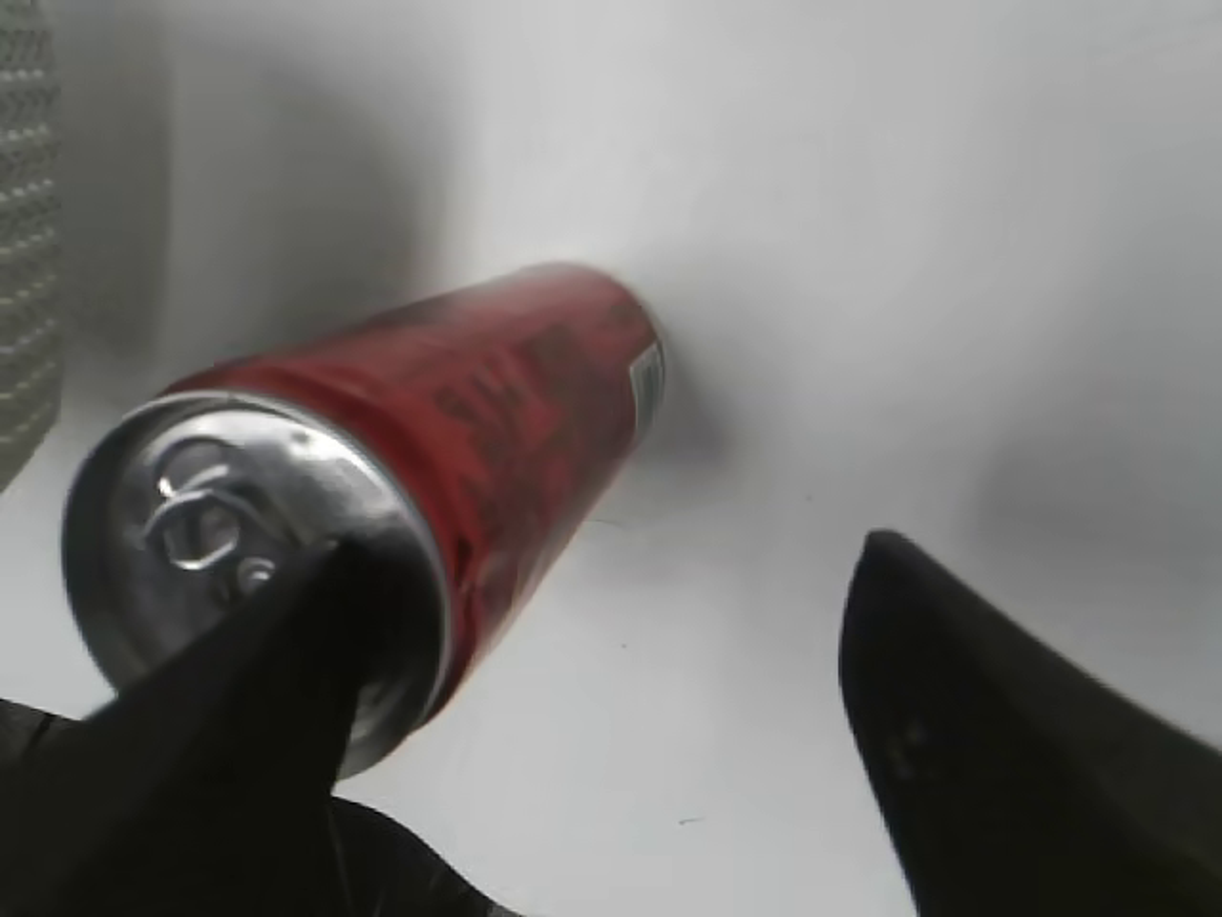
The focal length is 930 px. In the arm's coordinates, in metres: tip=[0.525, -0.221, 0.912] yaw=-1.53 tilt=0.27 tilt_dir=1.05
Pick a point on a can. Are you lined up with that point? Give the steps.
Can: pixel (451, 430)
Going straight down, the gripper lands at: (712, 387)
Offset right in the image ≈ -0.022 m
Offset up in the image ≈ 0.023 m (as if seen from straight overhead; perspective puts the point's pixel below the landing spot)
Image right, in the arm's axes = (cos(yaw), sin(yaw)) = (cos(-1.53), sin(-1.53)) = (0.041, -0.999)
Image up, in the arm's axes = (-sin(yaw), cos(yaw)) = (0.999, 0.041)
Move = offset right × image right + offset up × image up = -0.022 × (0.041, -0.999) + 0.023 × (0.999, 0.041) = (0.022, 0.023) m
Goal = tip + move = (0.525, -0.221) + (0.022, 0.023) = (0.547, -0.198) m
Length of the move = √(0.022² + 0.023²) = 0.032 m
Lined up (within 0.02 m)? 0.032 ≥ 0.02, so no
